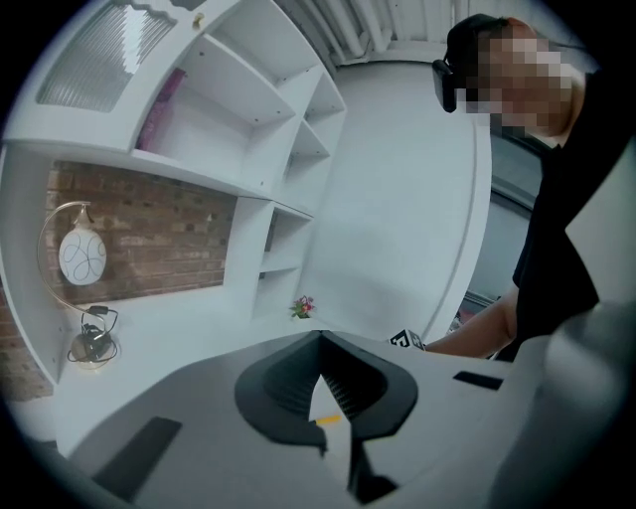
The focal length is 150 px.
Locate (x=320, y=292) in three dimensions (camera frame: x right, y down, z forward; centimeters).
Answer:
(1.0, 24.2, 94.1)

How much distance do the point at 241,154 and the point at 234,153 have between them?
3.8 centimetres

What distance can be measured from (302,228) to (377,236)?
1.329 feet

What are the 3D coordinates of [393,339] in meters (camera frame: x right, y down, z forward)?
(0.200, 0.229, 0.349)

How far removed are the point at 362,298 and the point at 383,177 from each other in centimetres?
70.7

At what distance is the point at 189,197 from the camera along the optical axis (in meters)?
0.48

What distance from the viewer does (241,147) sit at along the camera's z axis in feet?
1.72

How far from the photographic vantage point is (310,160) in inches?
29.03

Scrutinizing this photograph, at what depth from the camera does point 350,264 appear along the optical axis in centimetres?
85.4

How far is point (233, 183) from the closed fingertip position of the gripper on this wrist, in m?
0.42

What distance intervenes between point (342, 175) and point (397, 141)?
0.40 metres

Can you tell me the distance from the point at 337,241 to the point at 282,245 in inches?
12.65

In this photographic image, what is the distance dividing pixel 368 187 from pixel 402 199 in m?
0.21

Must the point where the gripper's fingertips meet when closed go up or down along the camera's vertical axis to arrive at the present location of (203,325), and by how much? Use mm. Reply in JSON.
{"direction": "down", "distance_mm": 226}

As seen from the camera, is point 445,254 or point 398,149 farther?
point 398,149

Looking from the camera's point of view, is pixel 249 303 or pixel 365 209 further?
pixel 365 209

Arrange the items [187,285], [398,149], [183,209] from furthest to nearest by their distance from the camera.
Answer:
[398,149], [187,285], [183,209]

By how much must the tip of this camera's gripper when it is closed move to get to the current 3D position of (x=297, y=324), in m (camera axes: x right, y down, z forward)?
(-0.112, 0.285, 0.575)

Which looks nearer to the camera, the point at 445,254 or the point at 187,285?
the point at 187,285

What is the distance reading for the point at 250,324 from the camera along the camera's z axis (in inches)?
23.16

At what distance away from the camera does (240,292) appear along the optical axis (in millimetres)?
588

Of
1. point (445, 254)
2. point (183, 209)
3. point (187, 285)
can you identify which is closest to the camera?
point (183, 209)

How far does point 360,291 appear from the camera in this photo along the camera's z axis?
82.7 cm

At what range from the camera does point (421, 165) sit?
25.95 inches

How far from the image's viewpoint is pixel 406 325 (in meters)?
0.71

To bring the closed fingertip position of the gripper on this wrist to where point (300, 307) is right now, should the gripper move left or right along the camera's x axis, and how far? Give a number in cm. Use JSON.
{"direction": "left", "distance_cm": 9.1}

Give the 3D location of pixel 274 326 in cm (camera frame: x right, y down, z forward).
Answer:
(-20.0, 32.5, 62.7)
